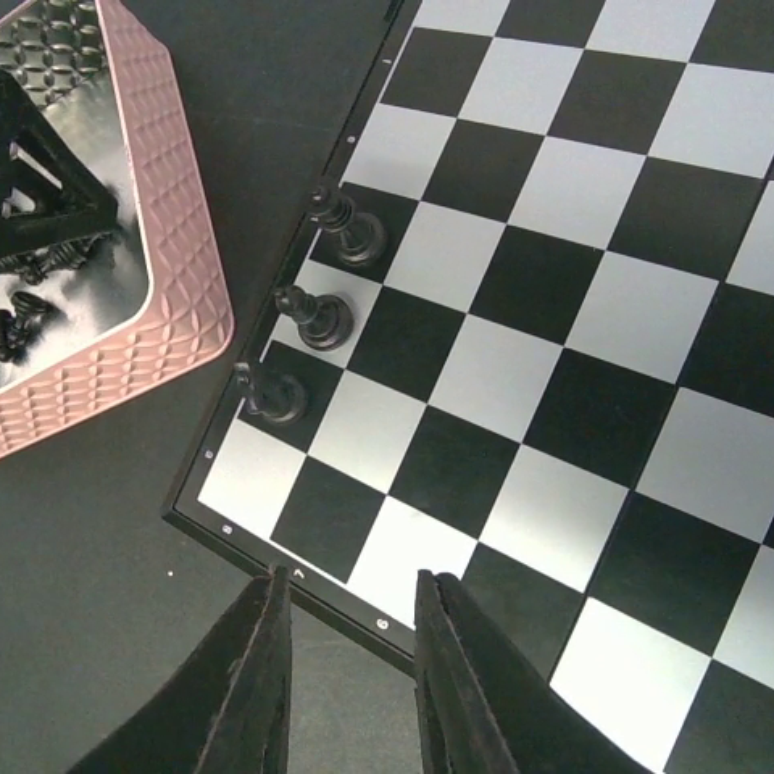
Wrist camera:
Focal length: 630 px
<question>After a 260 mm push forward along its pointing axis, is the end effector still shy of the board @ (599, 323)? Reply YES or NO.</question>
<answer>NO</answer>
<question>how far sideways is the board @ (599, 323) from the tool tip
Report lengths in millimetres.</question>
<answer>right by 73</answer>
